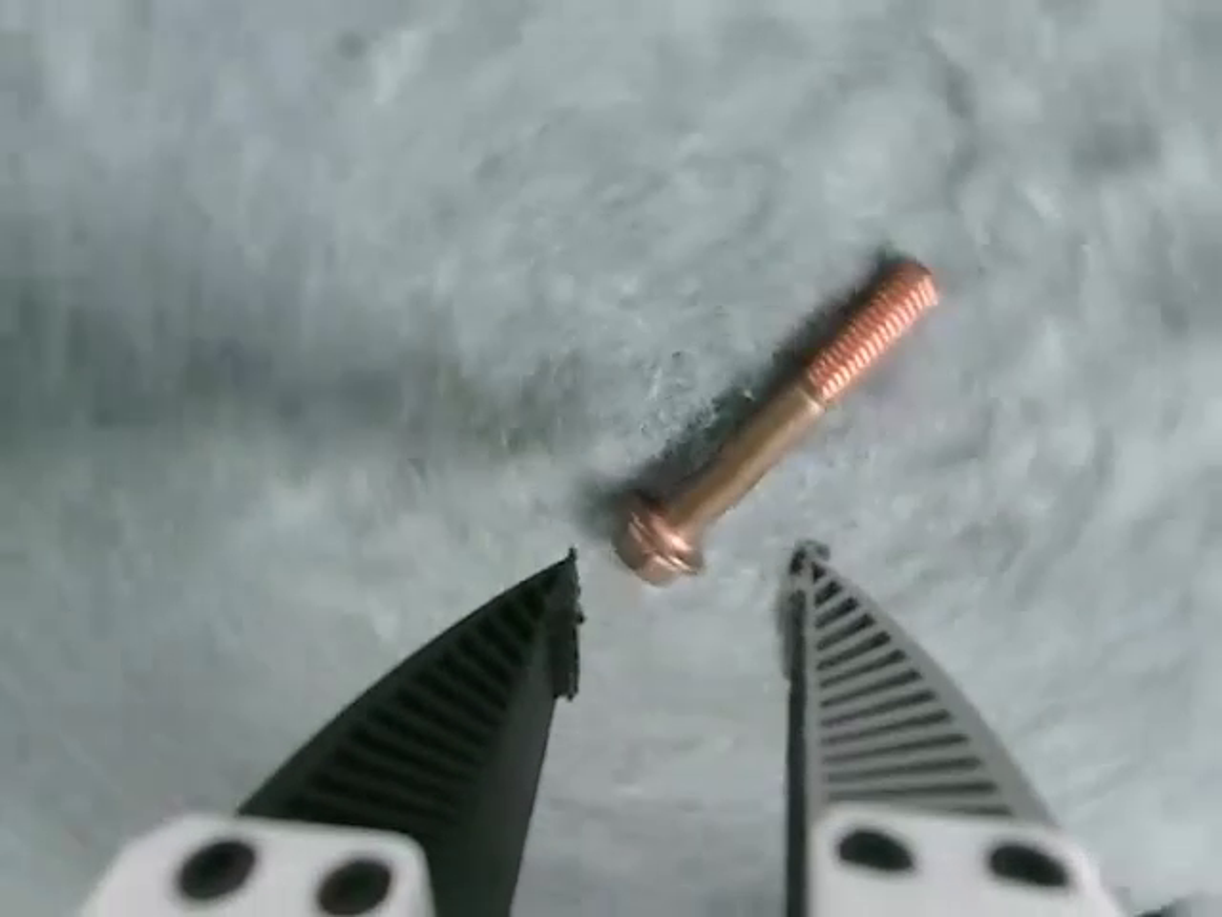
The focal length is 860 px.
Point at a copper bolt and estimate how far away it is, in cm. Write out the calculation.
Position in the image: (659, 543)
Edge pixels: (634, 570), (905, 262)
Size in the image = √((905 − 634)² + (570 − 262)²) = 410 px
Real size ≈ 7.9 cm
Distance = focal length × real size / size in the image = 860 × 7.9 / 410 = 16.6 cm
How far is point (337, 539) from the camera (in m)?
0.175
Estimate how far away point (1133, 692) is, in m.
0.198
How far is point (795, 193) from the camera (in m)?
0.144
